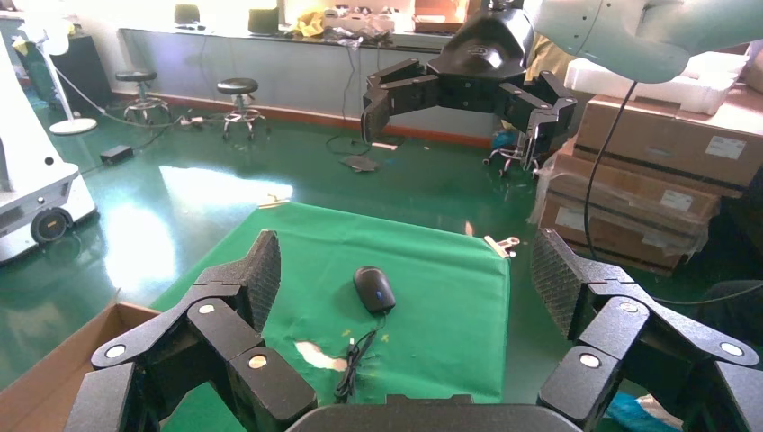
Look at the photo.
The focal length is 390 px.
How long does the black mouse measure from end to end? 9.2 centimeters
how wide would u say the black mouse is 5.7 centimeters
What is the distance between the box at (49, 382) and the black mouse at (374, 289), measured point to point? 46.7 centimeters
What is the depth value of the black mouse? 68.1 centimeters
